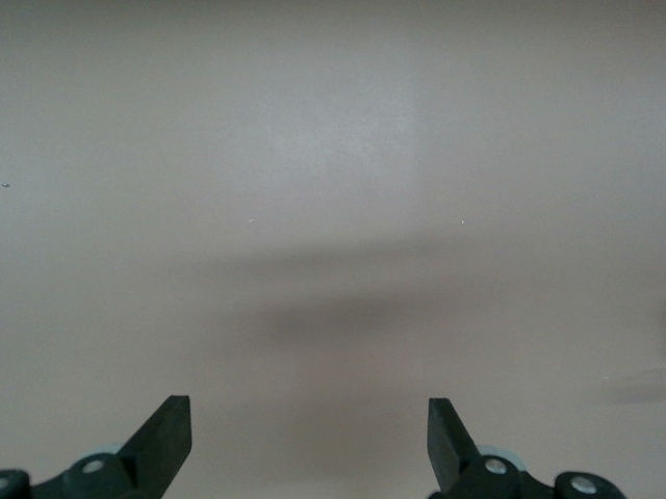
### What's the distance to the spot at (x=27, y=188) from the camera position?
Approximately 0.516 m

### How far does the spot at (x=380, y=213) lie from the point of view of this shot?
Approximately 0.526 m

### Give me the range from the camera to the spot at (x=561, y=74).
Approximately 0.502 m

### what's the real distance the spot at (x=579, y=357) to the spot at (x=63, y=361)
Approximately 0.715 m

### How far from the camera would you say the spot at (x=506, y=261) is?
Approximately 0.537 m

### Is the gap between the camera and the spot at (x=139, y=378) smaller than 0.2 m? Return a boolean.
False

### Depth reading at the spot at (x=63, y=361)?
Approximately 0.552 m

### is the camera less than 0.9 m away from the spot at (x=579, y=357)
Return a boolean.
True

